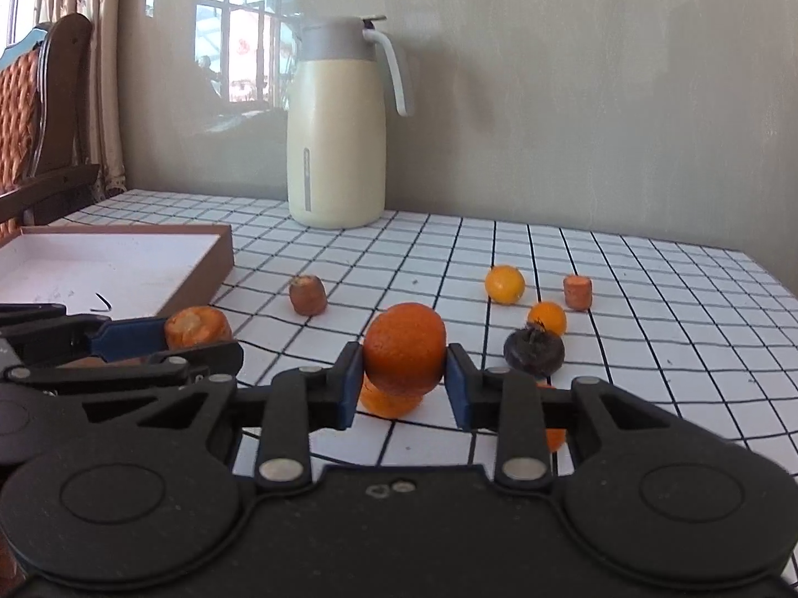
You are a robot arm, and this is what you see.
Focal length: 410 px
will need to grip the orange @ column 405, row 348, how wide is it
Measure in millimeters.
28
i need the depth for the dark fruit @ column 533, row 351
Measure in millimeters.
258
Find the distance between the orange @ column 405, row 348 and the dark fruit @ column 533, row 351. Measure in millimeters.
154
